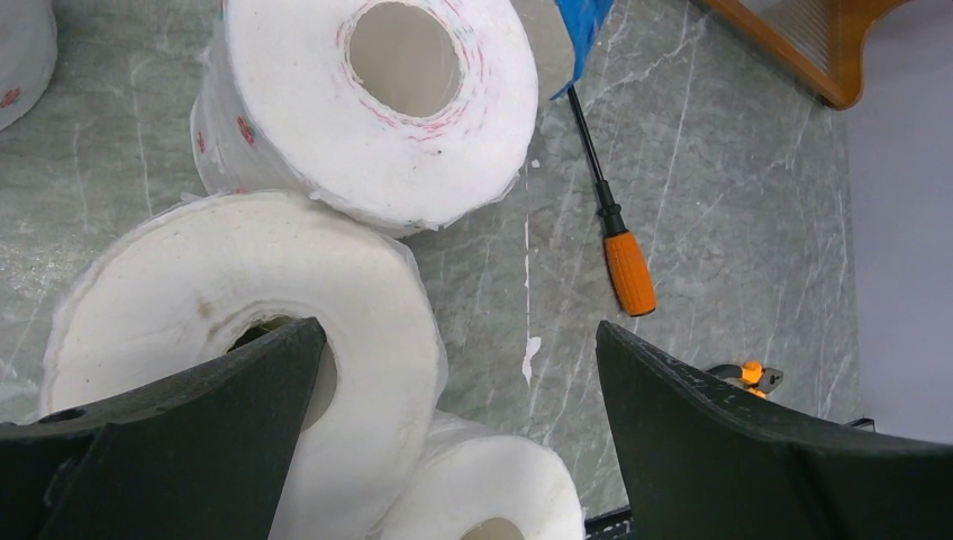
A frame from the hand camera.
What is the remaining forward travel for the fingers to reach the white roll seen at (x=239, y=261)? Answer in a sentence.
To be level with the white roll seen at (x=239, y=261), the gripper must still advance 0.8 centimetres.
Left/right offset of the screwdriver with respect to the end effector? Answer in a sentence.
The TCP must translate sideways to align with the screwdriver, by 12.0 centimetres to the right.
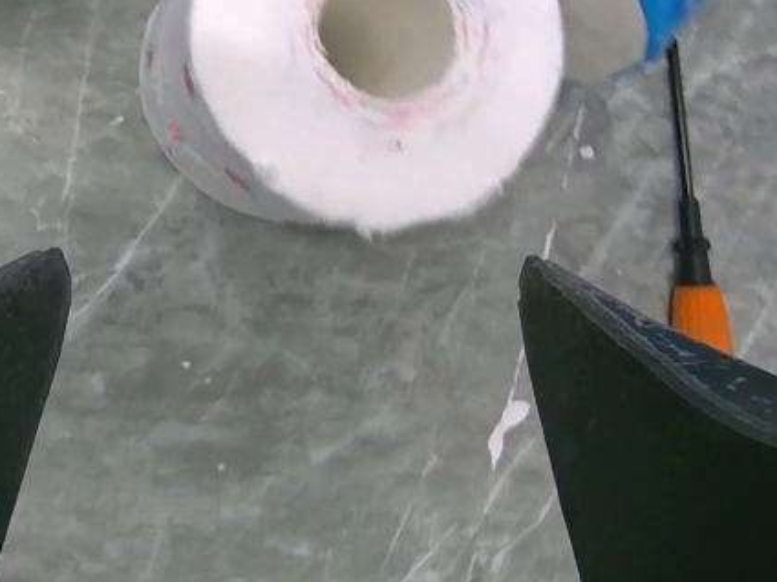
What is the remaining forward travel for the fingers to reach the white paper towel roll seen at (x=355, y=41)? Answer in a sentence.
To be level with the white paper towel roll seen at (x=355, y=41), the gripper must still advance 8.9 centimetres.
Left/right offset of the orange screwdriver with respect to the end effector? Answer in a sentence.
The TCP must translate sideways to align with the orange screwdriver, by 18.4 centimetres to the right.
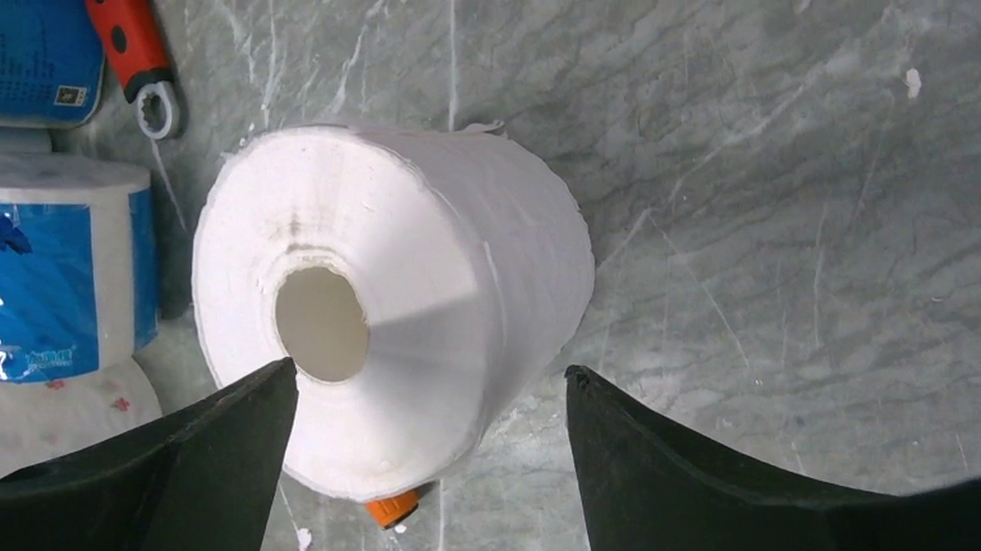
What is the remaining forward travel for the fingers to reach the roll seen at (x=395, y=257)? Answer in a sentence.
To be level with the roll seen at (x=395, y=257), the gripper must still advance 1.9 centimetres.
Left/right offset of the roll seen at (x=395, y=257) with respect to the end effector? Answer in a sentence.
The TCP must translate sideways to align with the roll seen at (x=395, y=257), by 0.8 centimetres to the left.
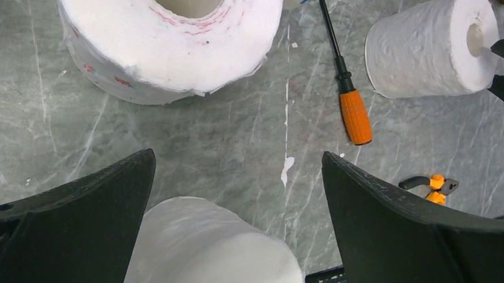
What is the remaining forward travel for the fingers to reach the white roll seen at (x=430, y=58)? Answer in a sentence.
To be level with the white roll seen at (x=430, y=58), the gripper must still advance 16.4 centimetres.
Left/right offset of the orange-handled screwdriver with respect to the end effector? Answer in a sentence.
The TCP must translate sideways to align with the orange-handled screwdriver, by 12.5 centimetres to the right.
